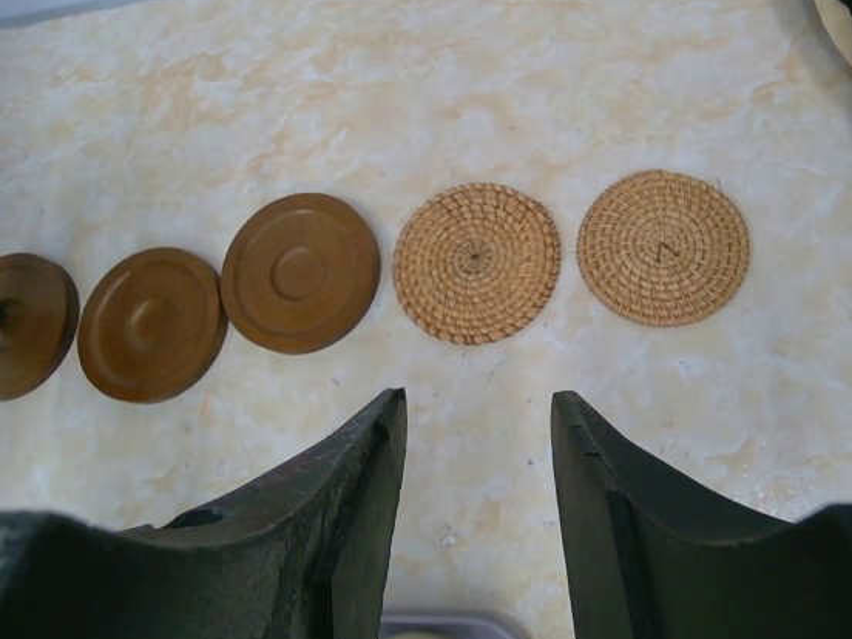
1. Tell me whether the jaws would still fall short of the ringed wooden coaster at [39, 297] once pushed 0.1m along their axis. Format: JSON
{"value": true}
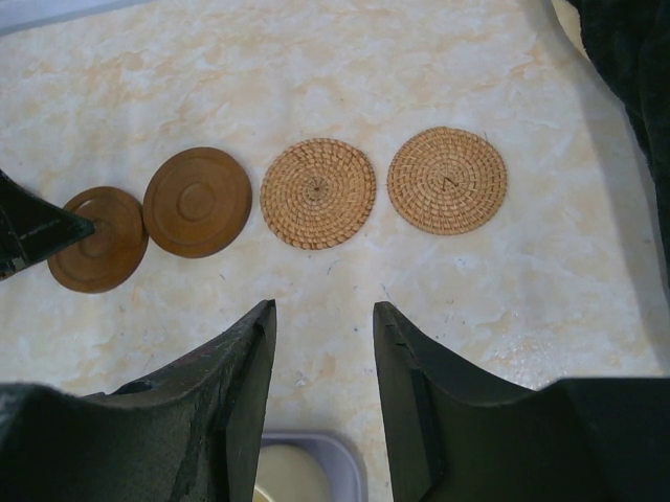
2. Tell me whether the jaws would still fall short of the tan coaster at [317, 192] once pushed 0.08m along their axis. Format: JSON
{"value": true}
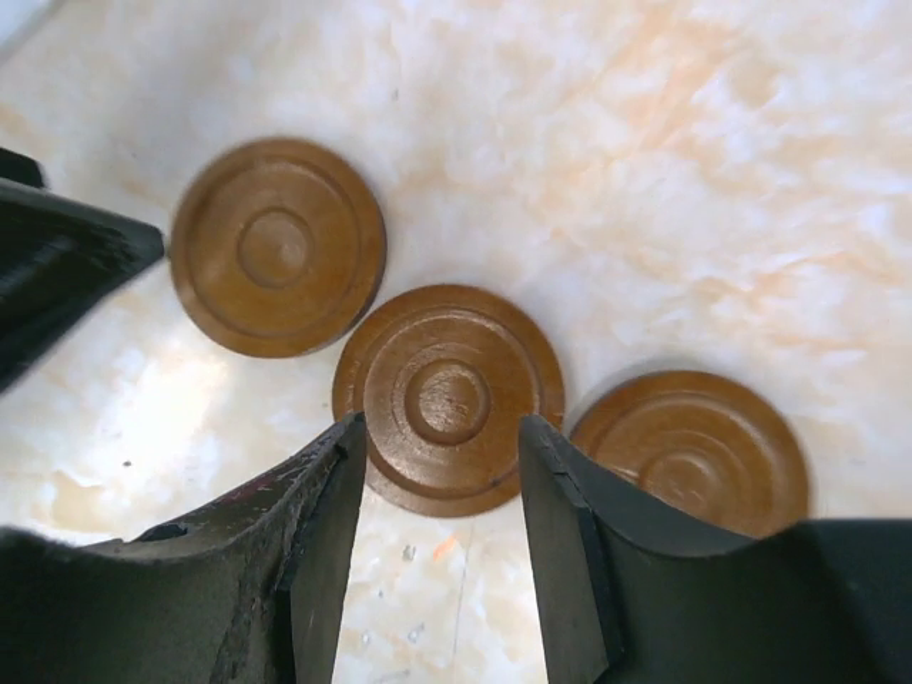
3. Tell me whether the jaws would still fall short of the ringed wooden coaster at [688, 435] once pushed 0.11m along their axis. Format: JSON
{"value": false}
